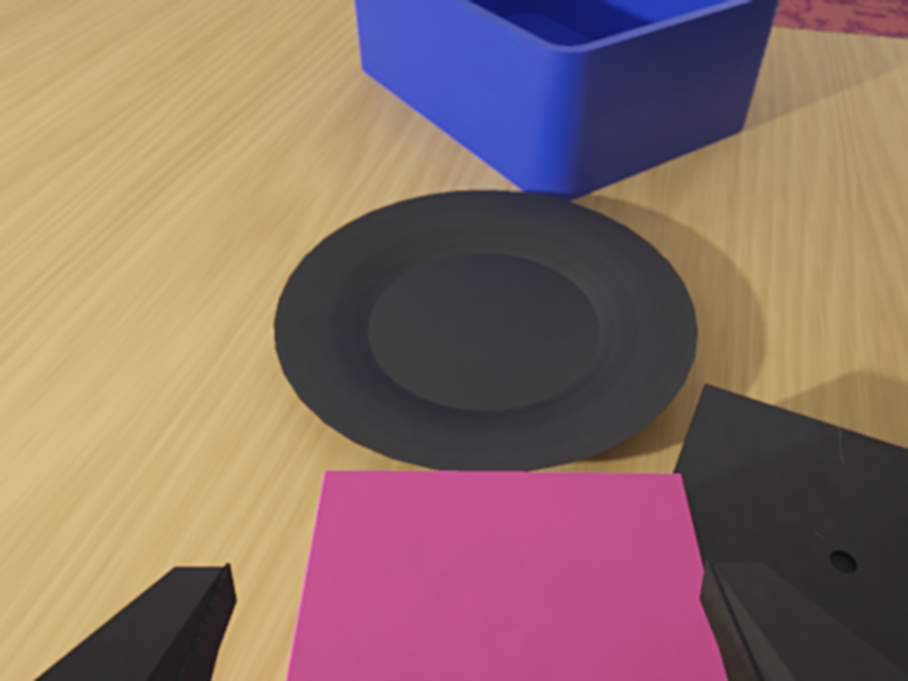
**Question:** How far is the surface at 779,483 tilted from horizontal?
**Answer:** 0 deg

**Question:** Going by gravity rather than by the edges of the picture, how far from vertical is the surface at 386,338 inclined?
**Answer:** 90 deg

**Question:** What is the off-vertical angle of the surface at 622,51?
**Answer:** 0 deg

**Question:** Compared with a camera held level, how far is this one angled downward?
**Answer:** 44 deg

